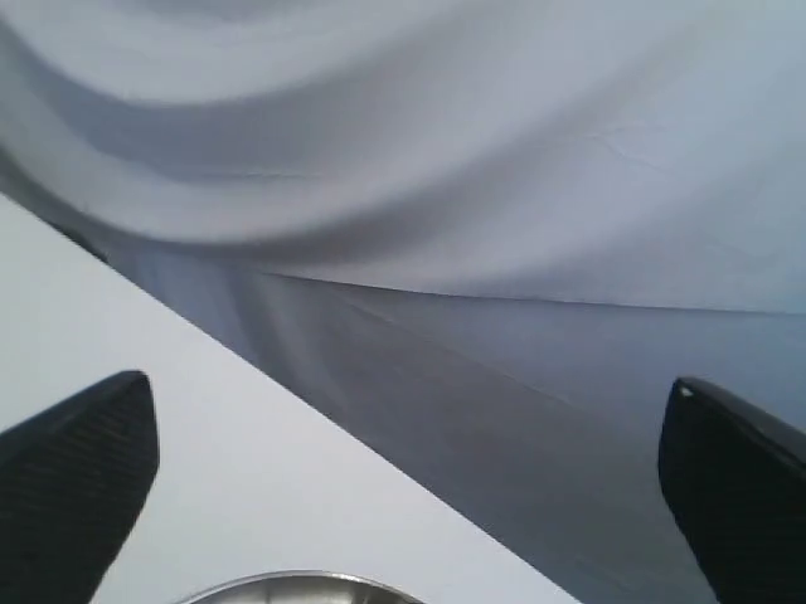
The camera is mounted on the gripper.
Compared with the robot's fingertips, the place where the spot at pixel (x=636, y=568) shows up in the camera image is lower.
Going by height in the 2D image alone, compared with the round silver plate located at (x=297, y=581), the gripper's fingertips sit higher.
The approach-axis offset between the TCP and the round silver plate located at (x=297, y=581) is 18.8 cm.
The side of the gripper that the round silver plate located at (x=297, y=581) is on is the left.
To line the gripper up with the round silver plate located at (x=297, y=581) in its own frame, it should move 6.2 cm left and 22.9 cm down.
